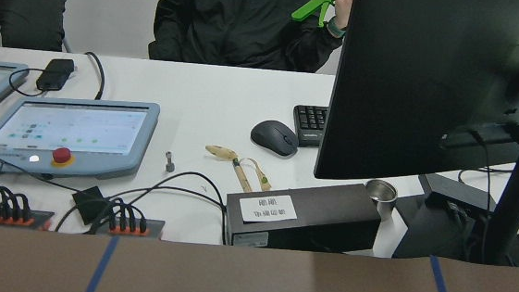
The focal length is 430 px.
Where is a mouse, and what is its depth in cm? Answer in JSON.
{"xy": [274, 135], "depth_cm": 86.6}
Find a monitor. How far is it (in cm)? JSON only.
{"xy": [459, 43], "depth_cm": 50.6}
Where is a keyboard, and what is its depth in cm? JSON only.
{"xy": [309, 117], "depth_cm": 94.9}
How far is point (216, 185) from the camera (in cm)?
77.3
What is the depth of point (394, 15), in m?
0.466
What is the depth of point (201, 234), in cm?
67.4
